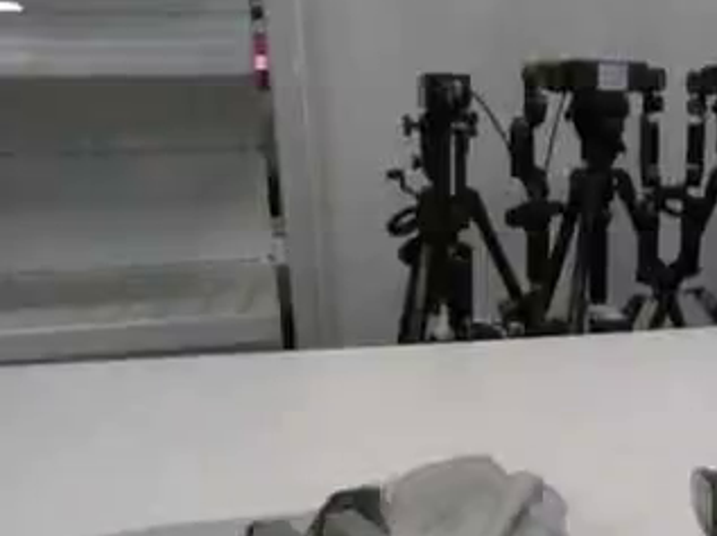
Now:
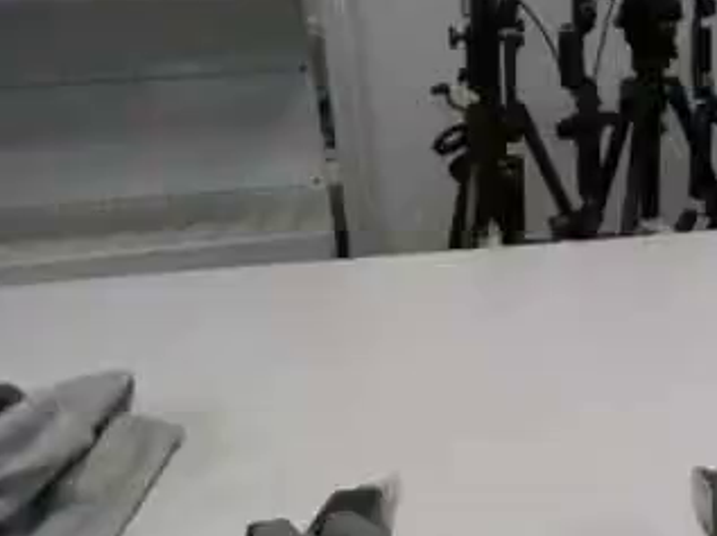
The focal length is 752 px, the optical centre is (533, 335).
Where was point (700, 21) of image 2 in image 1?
[647, 116]
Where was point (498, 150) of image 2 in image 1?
[449, 237]
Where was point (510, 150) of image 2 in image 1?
[460, 237]
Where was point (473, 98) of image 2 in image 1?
[426, 184]
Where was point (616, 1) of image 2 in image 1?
[566, 96]
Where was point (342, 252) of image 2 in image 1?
[288, 335]
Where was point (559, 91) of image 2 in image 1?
[510, 180]
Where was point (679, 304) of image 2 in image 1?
[604, 411]
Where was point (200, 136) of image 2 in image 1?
[154, 210]
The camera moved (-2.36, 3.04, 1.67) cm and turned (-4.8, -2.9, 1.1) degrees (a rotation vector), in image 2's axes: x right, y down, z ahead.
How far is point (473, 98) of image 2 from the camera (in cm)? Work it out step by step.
In image 1: (426, 184)
Lens distortion: small
With the camera's turn undone = (426, 184) rotated by (4.8, 2.9, -1.1) degrees = (459, 120)
Disparity in y = 120 - 98 = 22 px
Pixels from centre = 120 - 335 = -215 px
Depth = (focal length * move down - pixels from centre * move ahead) / disparity = (752 * 3.04 - (-215) * 1.67) / 22 = (2286.08 - (-359.05)) / 22 = 2645.13 / 22 = 120.2 cm
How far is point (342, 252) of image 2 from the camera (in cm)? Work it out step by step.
In image 1: (288, 335)
Lens distortion: small
With the camera's turn undone = (288, 335) rotated by (4.8, 2.9, -1.1) degrees = (328, 277)
Disparity in y = 277 - 252 = 25 px
Pixels from centre = 277 - 335 = -58 px
Depth = (focal length * move down - pixels from centre * move ahead) / disparity = (752 * 3.04 - (-58) * 1.67) / 25 = (2286.08 - (-96.86)) / 25 = 2382.94 / 25 = 95.3 cm
